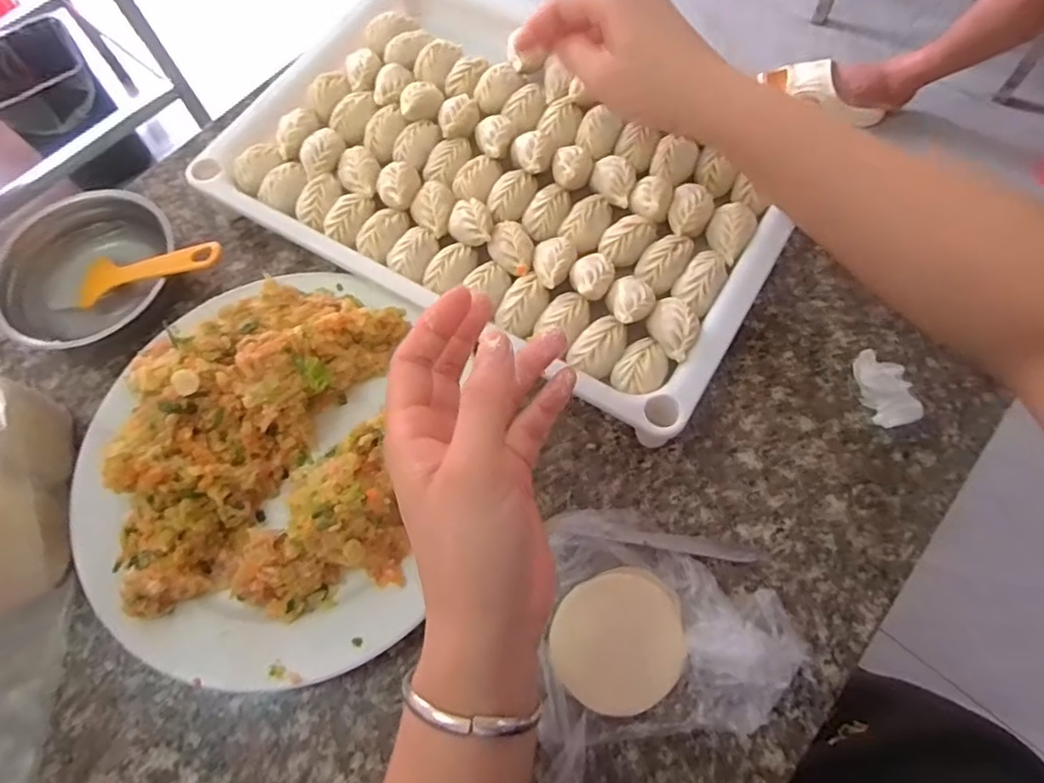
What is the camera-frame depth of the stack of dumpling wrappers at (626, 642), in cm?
32.6
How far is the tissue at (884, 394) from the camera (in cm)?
37.0
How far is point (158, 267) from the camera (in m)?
0.404
